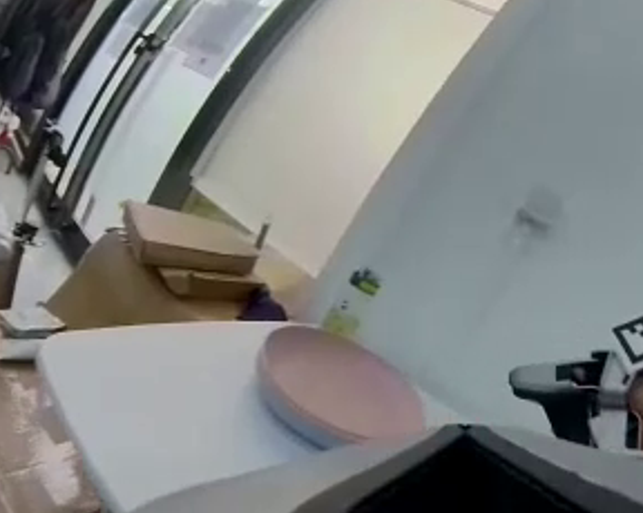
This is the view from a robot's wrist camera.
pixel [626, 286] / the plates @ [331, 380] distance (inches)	26
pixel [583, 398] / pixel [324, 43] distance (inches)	61
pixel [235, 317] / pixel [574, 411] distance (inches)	26
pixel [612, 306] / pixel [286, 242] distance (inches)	42
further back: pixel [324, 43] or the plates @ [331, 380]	pixel [324, 43]
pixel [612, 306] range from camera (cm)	55
